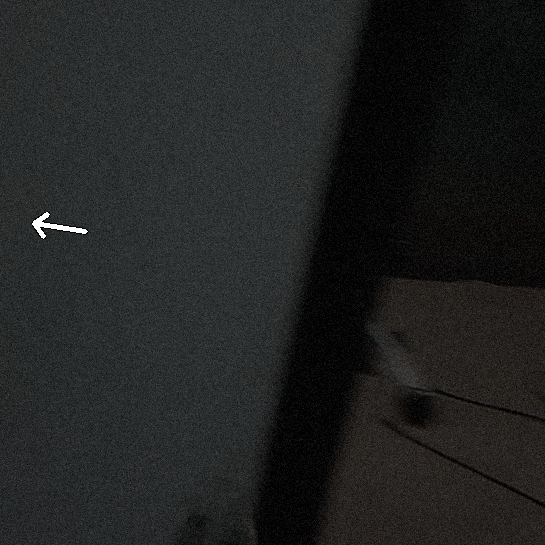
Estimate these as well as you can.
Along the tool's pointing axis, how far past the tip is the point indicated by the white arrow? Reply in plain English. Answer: 190 mm from the fingertips.
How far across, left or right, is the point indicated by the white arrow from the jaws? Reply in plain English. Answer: Should be 95 mm left.
